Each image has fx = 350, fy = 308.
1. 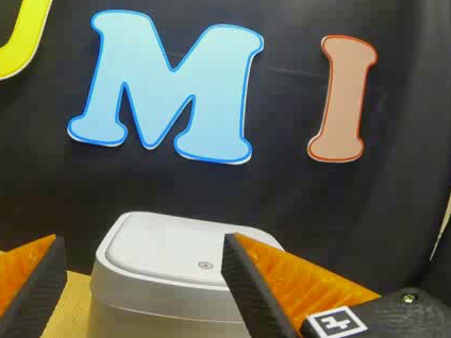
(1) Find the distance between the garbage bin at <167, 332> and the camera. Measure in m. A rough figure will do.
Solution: 0.28 meters
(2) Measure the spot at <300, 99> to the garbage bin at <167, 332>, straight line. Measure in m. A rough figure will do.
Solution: 0.54 meters
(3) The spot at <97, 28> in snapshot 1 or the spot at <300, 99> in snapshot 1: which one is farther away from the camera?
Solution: the spot at <300, 99> in snapshot 1
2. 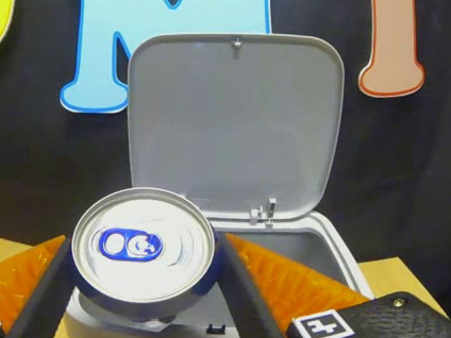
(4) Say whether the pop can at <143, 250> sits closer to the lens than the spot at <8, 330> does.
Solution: no
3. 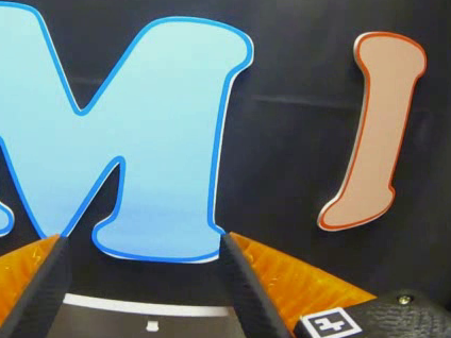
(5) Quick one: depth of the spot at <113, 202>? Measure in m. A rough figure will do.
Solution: 0.33 meters
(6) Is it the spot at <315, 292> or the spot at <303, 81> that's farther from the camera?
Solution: the spot at <303, 81>
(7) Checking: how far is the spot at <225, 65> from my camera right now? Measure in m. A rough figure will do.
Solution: 0.32 meters
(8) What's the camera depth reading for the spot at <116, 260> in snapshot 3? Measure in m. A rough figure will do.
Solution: 0.36 meters
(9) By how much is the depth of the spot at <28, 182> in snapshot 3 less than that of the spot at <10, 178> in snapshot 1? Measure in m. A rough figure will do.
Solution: 0.30 meters
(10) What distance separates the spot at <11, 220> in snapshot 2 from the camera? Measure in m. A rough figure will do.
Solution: 0.60 meters
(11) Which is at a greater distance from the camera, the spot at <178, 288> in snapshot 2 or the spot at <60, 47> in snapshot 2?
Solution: the spot at <60, 47> in snapshot 2
